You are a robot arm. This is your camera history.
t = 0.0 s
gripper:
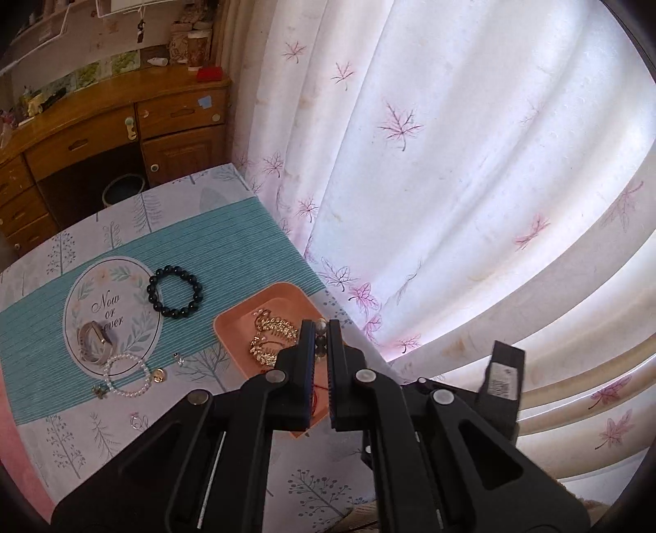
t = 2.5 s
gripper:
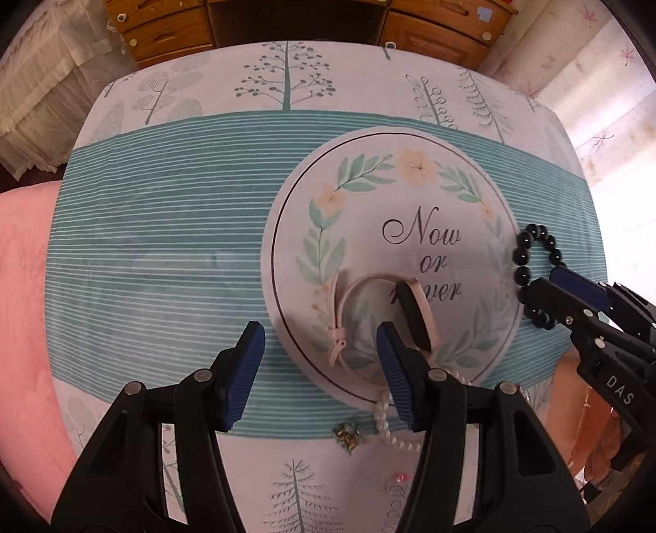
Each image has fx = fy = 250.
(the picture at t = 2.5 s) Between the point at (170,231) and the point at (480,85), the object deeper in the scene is the point at (480,85).
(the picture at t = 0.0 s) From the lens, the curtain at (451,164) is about 292 mm away.
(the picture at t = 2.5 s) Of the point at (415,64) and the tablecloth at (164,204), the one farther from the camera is the point at (415,64).
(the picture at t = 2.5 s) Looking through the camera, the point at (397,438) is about 130 mm away.
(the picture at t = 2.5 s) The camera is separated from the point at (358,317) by 145 mm.
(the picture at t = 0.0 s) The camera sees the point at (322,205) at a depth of 475 mm.
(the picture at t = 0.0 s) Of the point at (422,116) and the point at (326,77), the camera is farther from the point at (326,77).
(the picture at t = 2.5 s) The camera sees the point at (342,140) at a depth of 167 mm.
